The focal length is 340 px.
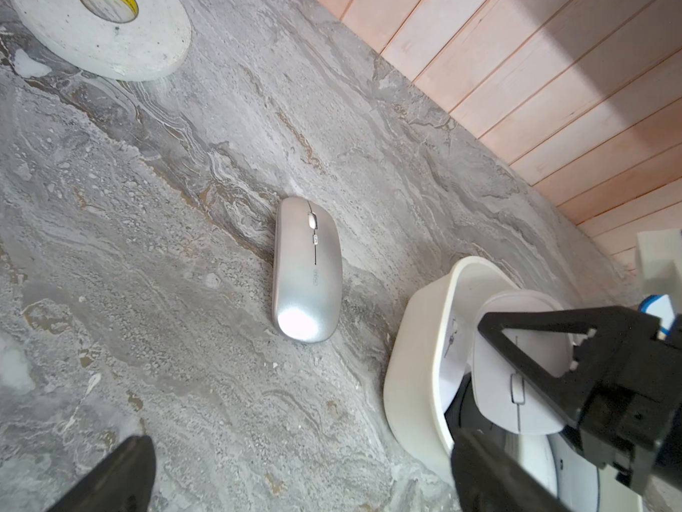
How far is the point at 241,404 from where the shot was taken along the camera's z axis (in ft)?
0.682

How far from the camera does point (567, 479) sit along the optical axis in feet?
0.999

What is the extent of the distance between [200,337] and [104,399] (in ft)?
0.190

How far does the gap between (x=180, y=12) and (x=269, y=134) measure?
12.2 cm

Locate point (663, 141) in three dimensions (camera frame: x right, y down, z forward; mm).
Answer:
(452, -153, 531)

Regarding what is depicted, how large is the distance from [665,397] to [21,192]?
0.338m

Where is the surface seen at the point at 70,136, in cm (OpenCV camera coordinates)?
(-17.6, -7.3, 20.0)

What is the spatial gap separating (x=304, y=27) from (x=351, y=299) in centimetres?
29.9

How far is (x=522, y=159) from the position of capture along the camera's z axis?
0.578m

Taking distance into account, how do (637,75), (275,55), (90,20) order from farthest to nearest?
1. (637,75)
2. (275,55)
3. (90,20)

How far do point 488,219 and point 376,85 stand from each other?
0.216 m

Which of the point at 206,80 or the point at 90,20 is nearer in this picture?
the point at 90,20

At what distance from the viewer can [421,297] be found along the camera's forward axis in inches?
11.40

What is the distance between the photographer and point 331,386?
25.0cm

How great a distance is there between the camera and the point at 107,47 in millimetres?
225

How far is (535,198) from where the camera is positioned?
56.5 cm

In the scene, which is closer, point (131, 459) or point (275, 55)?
point (131, 459)

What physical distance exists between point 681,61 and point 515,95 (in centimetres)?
17.1

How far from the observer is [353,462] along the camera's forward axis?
0.239m

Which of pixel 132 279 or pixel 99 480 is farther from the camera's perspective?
pixel 132 279

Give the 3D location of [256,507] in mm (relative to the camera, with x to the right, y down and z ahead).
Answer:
(-50, 138, 194)

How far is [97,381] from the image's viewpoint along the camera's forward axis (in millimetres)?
168

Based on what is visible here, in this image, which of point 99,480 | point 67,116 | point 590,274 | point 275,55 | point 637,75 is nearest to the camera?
point 99,480
